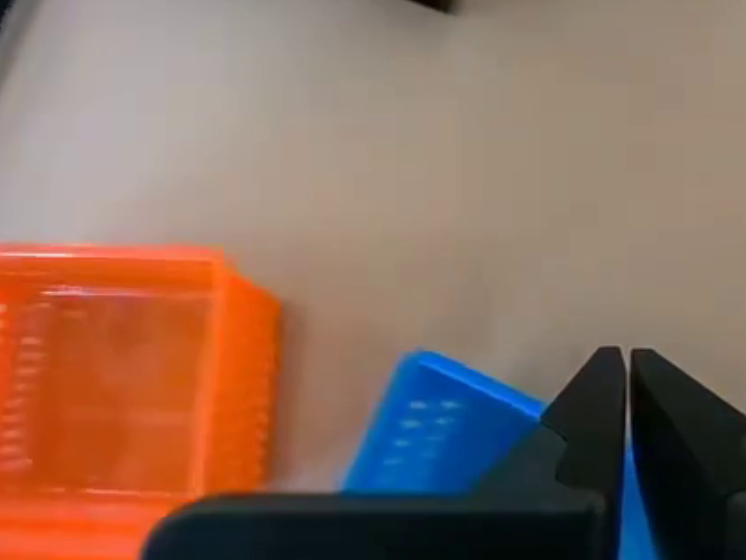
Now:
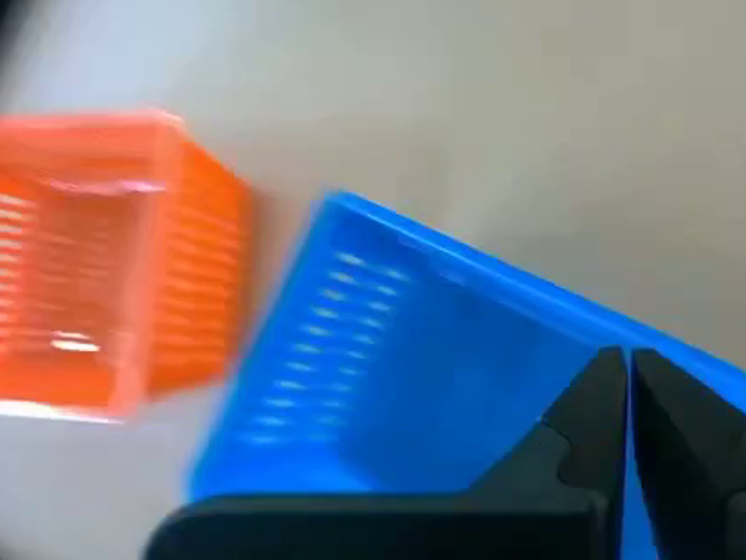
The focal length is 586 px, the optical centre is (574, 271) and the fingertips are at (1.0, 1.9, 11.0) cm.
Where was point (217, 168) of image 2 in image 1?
[260, 296]
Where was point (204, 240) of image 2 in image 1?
[250, 362]
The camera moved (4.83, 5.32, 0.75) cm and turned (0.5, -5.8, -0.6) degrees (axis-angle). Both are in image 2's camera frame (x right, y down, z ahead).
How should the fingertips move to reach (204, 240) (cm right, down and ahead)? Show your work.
Match in image 1: (250, 362)
Lens distortion: small
With the camera's turn undone = (250, 362) rotated by (-0.5, 5.8, 0.6) degrees = (322, 360)
Parallax in y = 360 - 240 = 120 px
Pixels from centre = 360 - 271 = 89 px
Depth = (focal length * move down - pixels from centre * move ahead) / parallax = (586 * 5.32 - 89 * 0.75) / 120 = (3117.52 - 66.75) / 120 = 3050.77 / 120 = 25.4 cm
Right of the camera: about -16.2 cm
Down from the camera: about -1.3 cm
Offset = (right, down, depth) - fingertips = (-16.2, -1.3, 25.4) - (1.0, 1.9, 11.0) = (-17.2, -3.2, 14.4) cm
Between the fingers? no
